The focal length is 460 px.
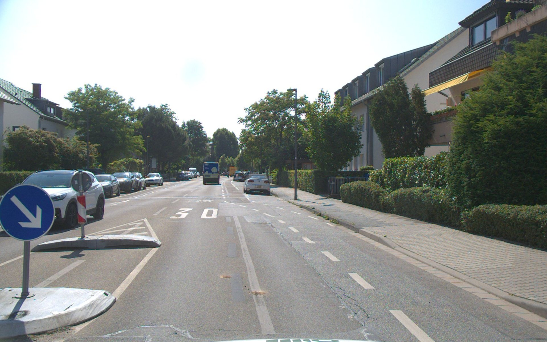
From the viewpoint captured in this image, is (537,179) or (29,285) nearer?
(29,285)

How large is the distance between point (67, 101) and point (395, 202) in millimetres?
42892

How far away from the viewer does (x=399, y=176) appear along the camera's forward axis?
695 inches

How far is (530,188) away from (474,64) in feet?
37.0

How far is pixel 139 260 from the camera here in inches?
330

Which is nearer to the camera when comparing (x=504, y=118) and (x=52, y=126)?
(x=504, y=118)

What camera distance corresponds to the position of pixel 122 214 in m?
18.1

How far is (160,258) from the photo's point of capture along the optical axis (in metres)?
8.56

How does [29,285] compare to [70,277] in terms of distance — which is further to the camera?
[70,277]

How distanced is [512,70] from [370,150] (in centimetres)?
2290

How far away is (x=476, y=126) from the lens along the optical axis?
1148cm

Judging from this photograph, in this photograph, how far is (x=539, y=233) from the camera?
881 cm

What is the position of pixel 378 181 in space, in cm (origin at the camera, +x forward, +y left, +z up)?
(2077, -454, -58)

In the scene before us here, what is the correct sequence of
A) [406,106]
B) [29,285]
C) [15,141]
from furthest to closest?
1. [15,141]
2. [406,106]
3. [29,285]

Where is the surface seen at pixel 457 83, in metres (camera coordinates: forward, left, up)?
(19.98, -7.81, 3.49)

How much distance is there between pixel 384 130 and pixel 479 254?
13.9 m

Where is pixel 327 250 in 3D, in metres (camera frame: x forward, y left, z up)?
(9.62, -1.03, -1.63)

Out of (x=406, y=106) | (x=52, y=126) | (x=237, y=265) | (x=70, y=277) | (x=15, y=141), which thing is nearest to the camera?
(x=70, y=277)

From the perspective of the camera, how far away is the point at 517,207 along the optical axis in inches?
386

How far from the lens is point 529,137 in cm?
1027

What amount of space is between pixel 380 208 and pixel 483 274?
1031 centimetres

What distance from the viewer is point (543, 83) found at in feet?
34.2

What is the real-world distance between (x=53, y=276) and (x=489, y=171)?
9.43 metres
